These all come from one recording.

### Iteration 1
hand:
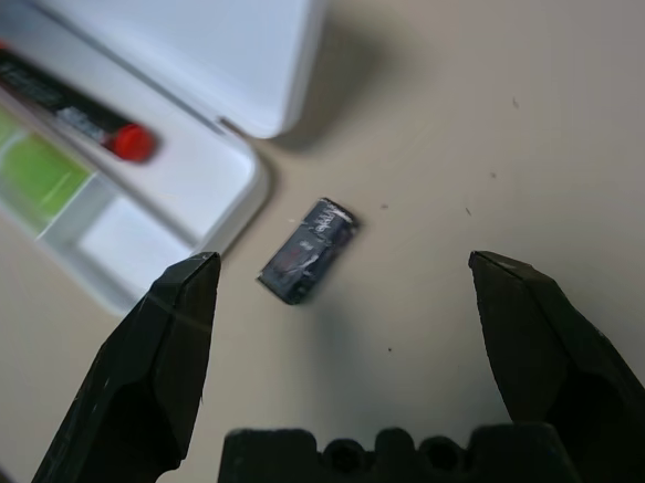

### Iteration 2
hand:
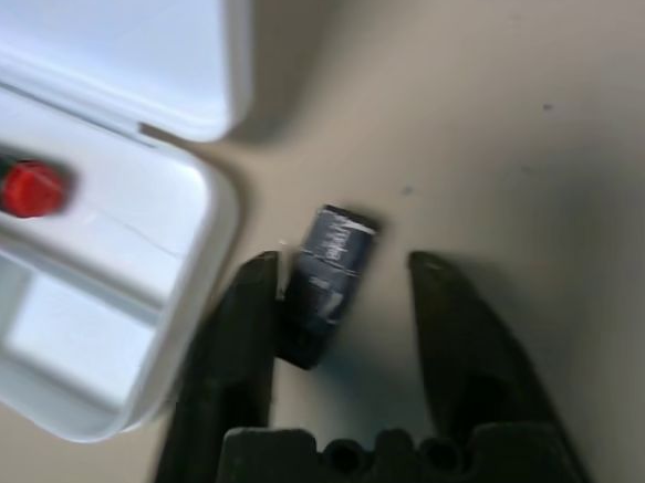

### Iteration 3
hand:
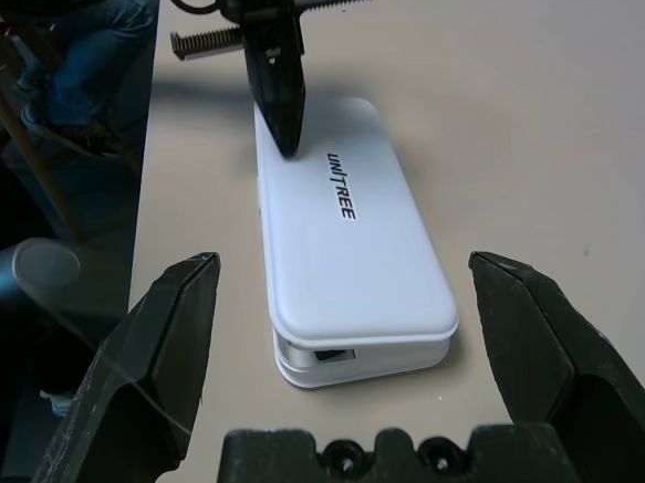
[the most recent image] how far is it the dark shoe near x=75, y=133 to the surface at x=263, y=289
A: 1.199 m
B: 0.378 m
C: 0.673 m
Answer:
A: 1.199 m
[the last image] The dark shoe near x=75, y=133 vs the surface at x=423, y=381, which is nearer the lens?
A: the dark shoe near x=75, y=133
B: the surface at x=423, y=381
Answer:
B: the surface at x=423, y=381
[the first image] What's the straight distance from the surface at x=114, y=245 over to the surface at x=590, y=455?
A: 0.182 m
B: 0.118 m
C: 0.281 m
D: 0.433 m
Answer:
A: 0.182 m
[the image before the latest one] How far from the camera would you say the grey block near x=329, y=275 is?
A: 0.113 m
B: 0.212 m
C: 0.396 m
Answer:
A: 0.113 m
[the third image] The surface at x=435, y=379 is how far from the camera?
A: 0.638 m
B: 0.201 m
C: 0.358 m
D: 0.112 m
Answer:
B: 0.201 m
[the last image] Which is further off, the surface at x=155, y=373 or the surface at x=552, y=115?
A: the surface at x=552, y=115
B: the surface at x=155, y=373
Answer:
A: the surface at x=552, y=115
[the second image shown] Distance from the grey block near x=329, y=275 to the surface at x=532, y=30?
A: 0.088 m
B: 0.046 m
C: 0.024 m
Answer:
A: 0.088 m
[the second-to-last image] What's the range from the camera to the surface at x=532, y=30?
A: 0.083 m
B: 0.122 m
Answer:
B: 0.122 m
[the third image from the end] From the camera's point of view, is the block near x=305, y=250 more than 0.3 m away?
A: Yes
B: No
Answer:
B: No
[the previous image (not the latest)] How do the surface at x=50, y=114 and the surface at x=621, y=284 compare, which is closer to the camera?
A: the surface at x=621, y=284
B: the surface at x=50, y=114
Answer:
A: the surface at x=621, y=284
